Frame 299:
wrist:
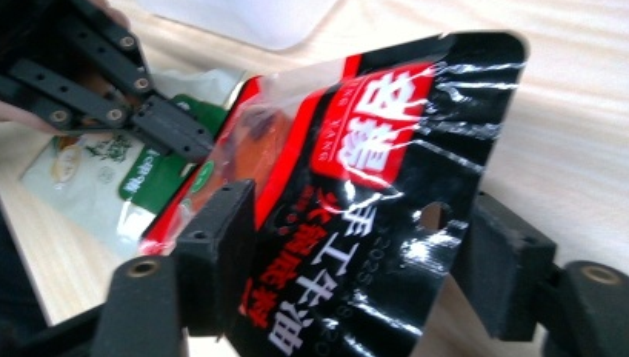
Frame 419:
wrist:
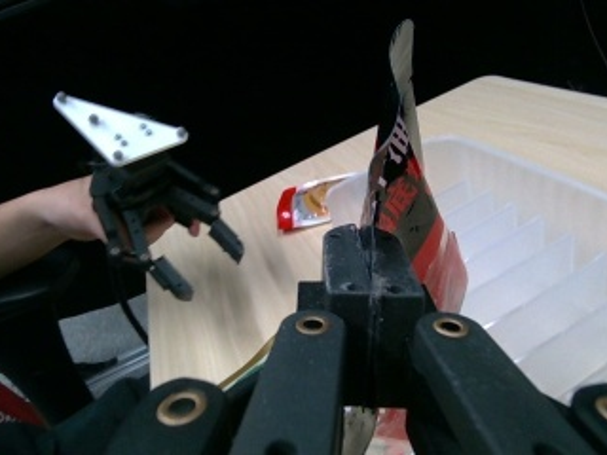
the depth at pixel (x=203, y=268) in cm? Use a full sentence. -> Pixel (x=203, y=268) lies at roughly 48.7 centimetres from the camera.
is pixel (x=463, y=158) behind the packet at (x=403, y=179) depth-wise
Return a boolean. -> True
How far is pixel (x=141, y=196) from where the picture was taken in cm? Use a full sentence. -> The estimated depth of pixel (x=141, y=196) from the camera is 35.0 centimetres.
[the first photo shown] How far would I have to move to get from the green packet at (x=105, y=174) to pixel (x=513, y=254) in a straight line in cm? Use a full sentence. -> As the crow flies, the green packet at (x=105, y=174) to pixel (x=513, y=254) is 22.6 centimetres.
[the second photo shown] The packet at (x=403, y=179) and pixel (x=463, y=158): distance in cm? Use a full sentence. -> The packet at (x=403, y=179) and pixel (x=463, y=158) sit about 26.5 centimetres from each other.
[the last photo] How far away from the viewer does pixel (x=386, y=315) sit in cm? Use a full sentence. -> The range from the camera to pixel (x=386, y=315) is 7.5 centimetres.
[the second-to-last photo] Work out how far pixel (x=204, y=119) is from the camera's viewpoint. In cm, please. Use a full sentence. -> By my estimate, pixel (x=204, y=119) is 20.0 centimetres from the camera.
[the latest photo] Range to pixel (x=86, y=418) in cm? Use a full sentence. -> Looking through the camera, pixel (x=86, y=418) is about 43.0 centimetres away.
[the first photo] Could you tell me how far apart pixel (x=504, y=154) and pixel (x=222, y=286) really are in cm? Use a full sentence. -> The vector from pixel (x=504, y=154) to pixel (x=222, y=286) has a length of 11.6 centimetres.
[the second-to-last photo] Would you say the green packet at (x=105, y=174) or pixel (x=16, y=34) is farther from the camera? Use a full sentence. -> Checking the green packet at (x=105, y=174) against pixel (x=16, y=34), the farther from the camera turns out to be the green packet at (x=105, y=174).
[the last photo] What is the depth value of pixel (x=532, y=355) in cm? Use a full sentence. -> From the lens, pixel (x=532, y=355) is about 20.7 centimetres away.
